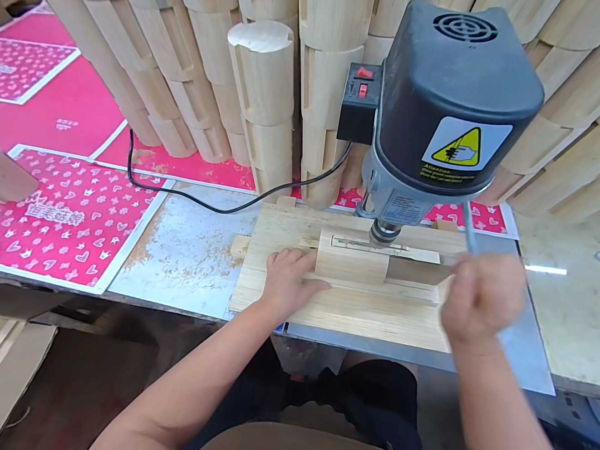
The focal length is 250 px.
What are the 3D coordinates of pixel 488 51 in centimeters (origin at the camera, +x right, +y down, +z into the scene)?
(12.8, -11.8, 17.3)

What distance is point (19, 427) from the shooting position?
532mm

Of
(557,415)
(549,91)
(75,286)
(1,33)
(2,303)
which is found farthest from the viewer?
(1,33)

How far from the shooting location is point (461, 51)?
0.568 feet

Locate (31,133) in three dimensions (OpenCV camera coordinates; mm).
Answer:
(-816, -279, 772)

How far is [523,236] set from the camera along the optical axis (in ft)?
1.651

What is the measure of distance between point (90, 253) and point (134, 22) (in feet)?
1.302

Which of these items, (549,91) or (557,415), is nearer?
(549,91)

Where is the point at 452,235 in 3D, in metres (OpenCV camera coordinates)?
(0.284, 0.020, 0.473)

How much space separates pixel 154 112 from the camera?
0.513 m

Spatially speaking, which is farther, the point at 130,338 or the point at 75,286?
the point at 130,338

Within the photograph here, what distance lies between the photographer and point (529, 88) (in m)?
0.151

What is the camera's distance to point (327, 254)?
1.176ft

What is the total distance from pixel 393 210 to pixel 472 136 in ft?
0.366

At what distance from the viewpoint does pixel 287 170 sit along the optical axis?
485mm

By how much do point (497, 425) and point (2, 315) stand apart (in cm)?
89.5

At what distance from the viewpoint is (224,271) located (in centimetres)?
45.9

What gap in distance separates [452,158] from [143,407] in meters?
0.364

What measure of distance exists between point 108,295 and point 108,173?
11.01 inches

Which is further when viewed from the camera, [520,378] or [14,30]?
[14,30]

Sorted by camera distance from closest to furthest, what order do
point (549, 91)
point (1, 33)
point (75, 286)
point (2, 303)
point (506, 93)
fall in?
point (506, 93) → point (549, 91) → point (75, 286) → point (2, 303) → point (1, 33)

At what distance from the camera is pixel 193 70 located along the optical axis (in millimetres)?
425

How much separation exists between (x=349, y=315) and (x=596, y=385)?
1.268ft
